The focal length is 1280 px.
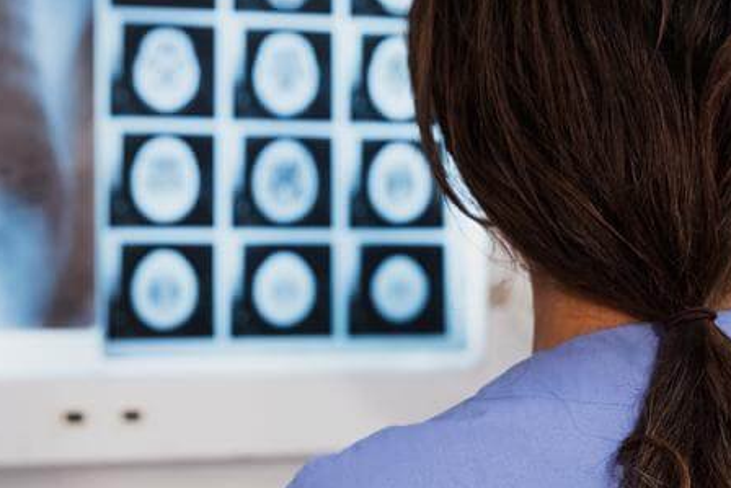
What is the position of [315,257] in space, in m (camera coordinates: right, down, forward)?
(-0.05, 0.01, 1.30)

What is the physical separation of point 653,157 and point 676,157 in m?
0.01

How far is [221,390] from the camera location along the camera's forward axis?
128cm

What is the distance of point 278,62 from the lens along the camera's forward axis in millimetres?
1308

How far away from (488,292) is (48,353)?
0.43 metres

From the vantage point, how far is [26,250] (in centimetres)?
125

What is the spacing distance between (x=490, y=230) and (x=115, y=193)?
2.35 ft

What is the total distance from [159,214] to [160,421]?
0.20 meters

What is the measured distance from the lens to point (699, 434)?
557mm

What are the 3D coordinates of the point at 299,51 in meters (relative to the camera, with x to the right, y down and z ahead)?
(-0.07, -0.19, 1.31)

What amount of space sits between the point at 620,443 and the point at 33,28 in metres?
0.87

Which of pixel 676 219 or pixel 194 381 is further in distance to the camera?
pixel 194 381

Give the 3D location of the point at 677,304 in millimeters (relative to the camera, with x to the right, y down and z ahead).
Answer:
(147, 29, 594)

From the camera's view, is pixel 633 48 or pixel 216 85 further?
pixel 216 85

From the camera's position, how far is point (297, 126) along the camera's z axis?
1309 mm

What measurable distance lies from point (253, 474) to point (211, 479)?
0.14 feet

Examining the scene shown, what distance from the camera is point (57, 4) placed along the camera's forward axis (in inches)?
50.0

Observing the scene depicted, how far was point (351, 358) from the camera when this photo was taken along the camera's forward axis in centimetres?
131

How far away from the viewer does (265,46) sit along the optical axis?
1.31 meters

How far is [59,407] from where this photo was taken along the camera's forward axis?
49.5 inches

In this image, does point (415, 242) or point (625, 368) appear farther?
point (415, 242)
